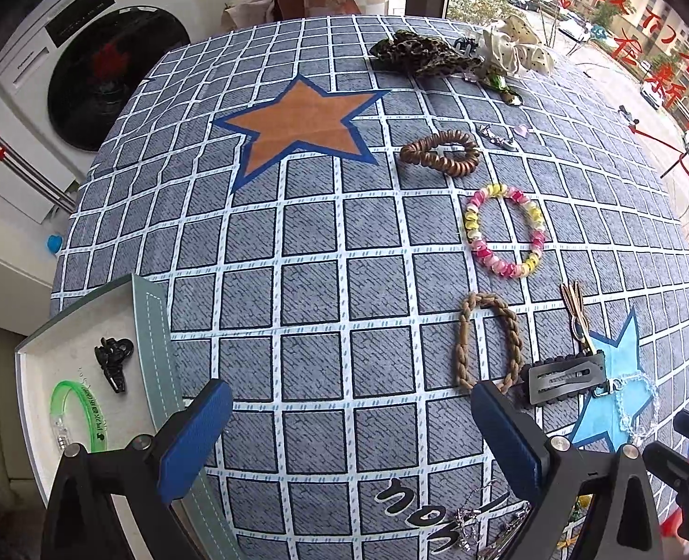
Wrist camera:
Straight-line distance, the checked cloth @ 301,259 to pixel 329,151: 9.1 centimeters.
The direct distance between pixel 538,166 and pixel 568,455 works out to 23.2 centimeters.
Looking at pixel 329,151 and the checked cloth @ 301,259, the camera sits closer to the checked cloth @ 301,259.
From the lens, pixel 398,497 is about 12.5 centimeters away.
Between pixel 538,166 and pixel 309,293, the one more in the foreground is pixel 309,293.
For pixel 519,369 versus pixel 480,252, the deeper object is pixel 480,252.
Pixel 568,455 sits 5.1 centimeters from the camera.
